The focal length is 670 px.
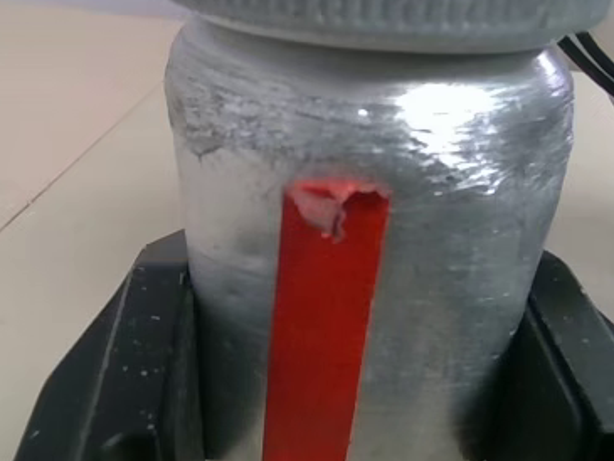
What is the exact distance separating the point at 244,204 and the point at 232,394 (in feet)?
0.08

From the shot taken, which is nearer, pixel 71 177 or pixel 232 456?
pixel 232 456

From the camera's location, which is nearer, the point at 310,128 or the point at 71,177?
the point at 310,128

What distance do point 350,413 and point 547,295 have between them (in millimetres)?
26

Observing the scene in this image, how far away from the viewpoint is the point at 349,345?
6.4 cm

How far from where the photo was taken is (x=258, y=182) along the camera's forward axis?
2.40 inches

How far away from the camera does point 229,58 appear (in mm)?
60

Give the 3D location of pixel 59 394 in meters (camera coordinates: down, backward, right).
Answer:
(0.016, -0.062, -0.023)

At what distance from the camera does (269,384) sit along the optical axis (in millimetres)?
67

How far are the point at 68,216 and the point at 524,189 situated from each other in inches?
12.04

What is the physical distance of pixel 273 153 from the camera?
59 millimetres

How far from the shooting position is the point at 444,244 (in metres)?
0.06

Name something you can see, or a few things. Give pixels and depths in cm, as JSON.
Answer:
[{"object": "smooth red strip", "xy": [315, 423], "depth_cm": 6.9}, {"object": "jar", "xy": [370, 206], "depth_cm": 5.8}]

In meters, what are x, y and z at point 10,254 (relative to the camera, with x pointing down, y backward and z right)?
(0.012, -0.303, -0.139)

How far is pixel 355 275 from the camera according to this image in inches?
2.40

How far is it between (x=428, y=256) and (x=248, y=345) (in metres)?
0.02

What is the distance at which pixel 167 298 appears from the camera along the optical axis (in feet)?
0.23

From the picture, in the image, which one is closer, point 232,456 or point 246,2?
point 246,2
